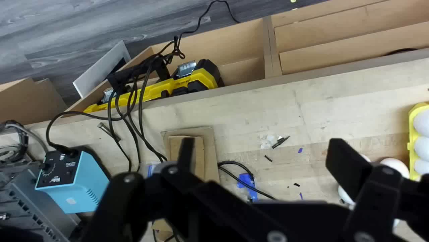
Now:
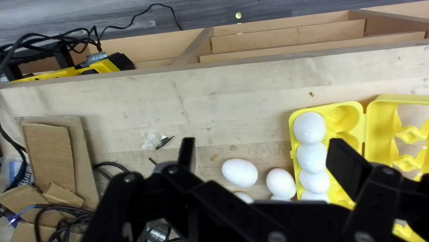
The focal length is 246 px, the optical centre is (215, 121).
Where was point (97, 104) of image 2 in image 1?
[223, 115]
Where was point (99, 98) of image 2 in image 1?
[225, 110]
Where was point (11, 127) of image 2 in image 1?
[149, 138]
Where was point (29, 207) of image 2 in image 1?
hidden
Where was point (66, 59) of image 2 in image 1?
[164, 71]
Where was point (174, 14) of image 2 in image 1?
[228, 8]
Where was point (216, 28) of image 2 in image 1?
[274, 17]
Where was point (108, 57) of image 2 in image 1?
[200, 66]
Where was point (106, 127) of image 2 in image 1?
[229, 133]
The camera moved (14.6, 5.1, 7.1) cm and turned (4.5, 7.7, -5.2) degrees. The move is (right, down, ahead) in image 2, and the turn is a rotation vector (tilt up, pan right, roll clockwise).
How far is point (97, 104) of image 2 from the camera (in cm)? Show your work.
Same point in image 1: (223, 115)
Lens distortion: small
Without the rotation = (223, 115) rotated by (-4.5, -7.7, 5.2) degrees = (190, 134)
Shift in x = 190 - 97 = 93 px
Pixels from centre = 190 - 215 = -25 px
Depth = (focal length * move right - pixels from centre * move ahead) / shift = (246 * 14.6 - (-25) * 7.1) / 93 = (3591.6 - (-177.5)) / 93 = 3769.1 / 93 = 40.5 cm
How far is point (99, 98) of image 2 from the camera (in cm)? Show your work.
Same point in image 1: (225, 110)
Lens distortion: small
Without the rotation = (225, 110) rotated by (-4.5, -7.7, 5.2) degrees = (192, 129)
Shift in x = 192 - 99 = 93 px
Pixels from centre = 192 - 215 = -23 px
Depth = (focal length * move right - pixels from centre * move ahead) / shift = (246 * 14.6 - (-23) * 7.1) / 93 = (3591.6 - (-163.3)) / 93 = 3754.9 / 93 = 40.4 cm
